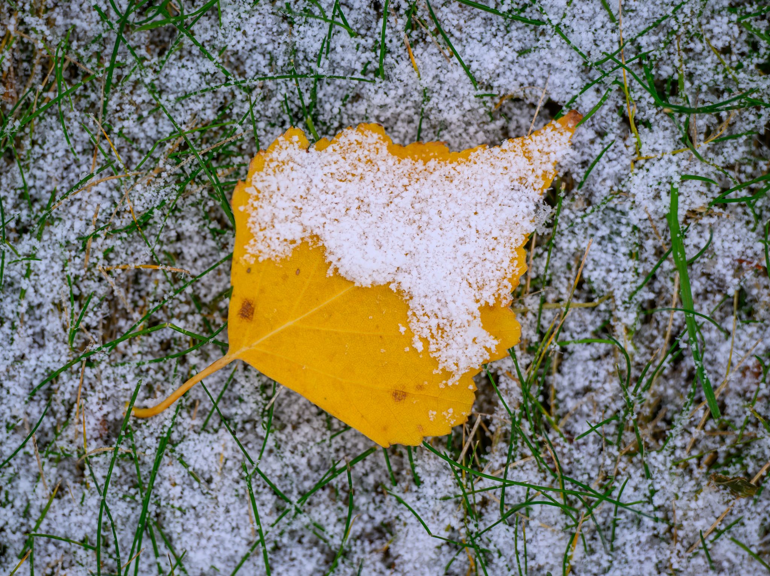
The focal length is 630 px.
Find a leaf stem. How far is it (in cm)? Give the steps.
Pixel: (183, 388)
Endpoints: (137, 417), (234, 356)
Size in the image = sqrt((234 - 137)^2 + (417 - 356)^2) = 115 px
Physical size: about 1.6 cm
Distance from the camera = focal length * physical size / size in the image = 630 * 1.6 / 115 = 8.8 cm
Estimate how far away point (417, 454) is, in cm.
9.6
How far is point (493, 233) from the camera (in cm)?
8.3
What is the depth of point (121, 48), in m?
0.093
